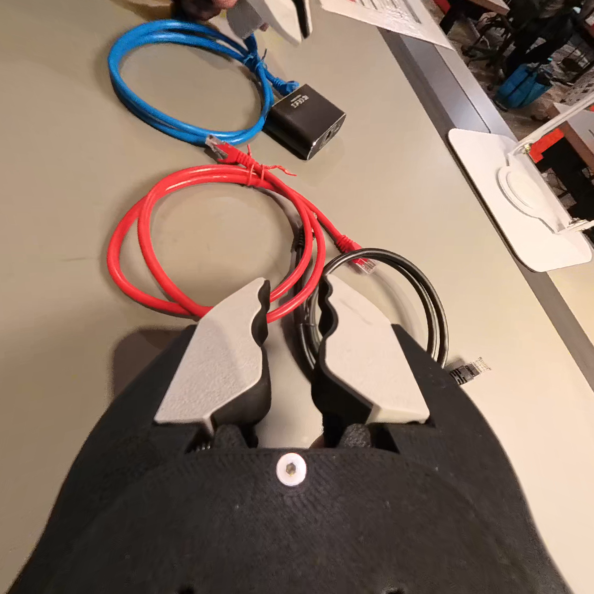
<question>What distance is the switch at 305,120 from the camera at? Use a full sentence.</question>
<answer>Seen from the camera, the switch at 305,120 lies at a depth of 230 mm.</answer>
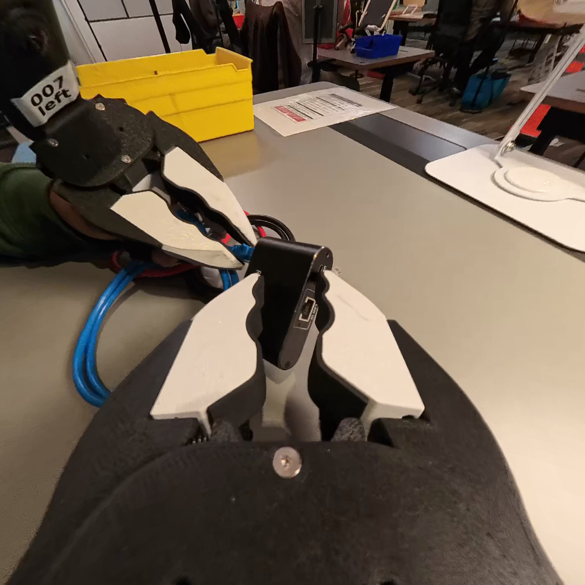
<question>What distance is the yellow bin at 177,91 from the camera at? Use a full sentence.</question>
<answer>Seen from the camera, the yellow bin at 177,91 lies at a depth of 394 mm.</answer>
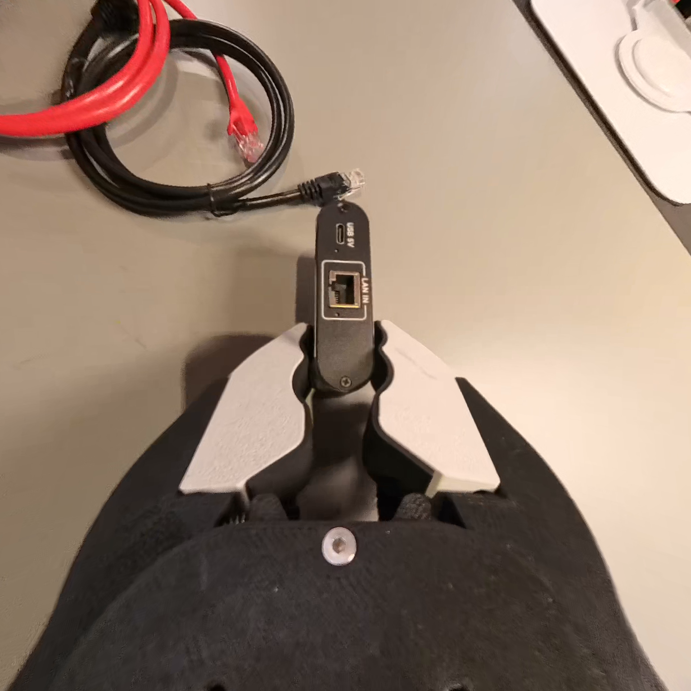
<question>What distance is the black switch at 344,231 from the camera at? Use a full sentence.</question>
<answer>Seen from the camera, the black switch at 344,231 lies at a depth of 116 mm.</answer>
